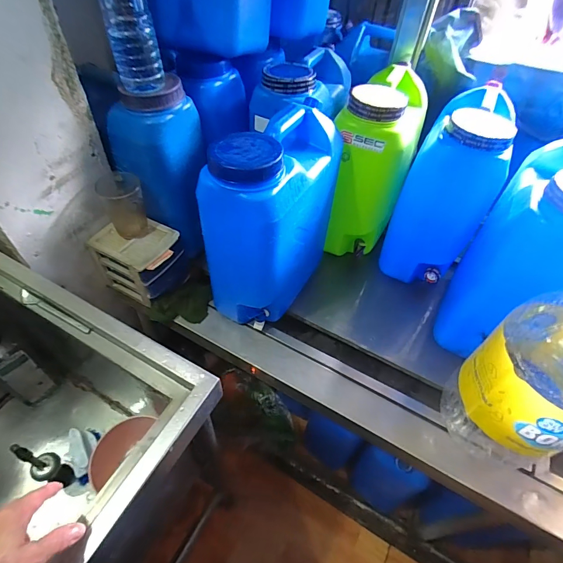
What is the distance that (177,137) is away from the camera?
2.512 feet

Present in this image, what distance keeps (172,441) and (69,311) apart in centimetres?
30.3

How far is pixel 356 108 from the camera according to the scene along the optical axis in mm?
744

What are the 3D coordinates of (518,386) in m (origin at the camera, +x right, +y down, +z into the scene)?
(0.343, 0.151, 0.521)

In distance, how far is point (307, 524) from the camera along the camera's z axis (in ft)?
3.878

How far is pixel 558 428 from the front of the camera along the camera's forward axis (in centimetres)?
50.8

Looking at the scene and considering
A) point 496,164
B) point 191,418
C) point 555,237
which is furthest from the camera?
point 496,164

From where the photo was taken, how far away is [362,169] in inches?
31.85

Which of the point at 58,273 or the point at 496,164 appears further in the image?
the point at 58,273

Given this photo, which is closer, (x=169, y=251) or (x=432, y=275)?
(x=169, y=251)

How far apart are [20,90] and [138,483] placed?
0.634 meters

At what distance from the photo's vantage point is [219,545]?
1.161 m

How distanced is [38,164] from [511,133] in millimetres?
887

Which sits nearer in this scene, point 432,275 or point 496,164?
point 496,164

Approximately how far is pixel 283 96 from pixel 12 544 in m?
0.826

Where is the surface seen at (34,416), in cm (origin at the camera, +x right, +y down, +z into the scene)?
(-63.6, 34.8, 92.9)

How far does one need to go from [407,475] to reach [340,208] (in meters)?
0.729

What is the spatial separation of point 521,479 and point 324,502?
2.301 feet

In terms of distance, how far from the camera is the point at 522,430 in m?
0.555

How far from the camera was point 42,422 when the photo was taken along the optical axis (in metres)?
0.924

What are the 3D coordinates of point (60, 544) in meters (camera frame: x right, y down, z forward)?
(-0.219, 0.260, 0.357)

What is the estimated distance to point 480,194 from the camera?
0.752m

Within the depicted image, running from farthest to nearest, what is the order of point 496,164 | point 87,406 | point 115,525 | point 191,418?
point 87,406
point 496,164
point 191,418
point 115,525
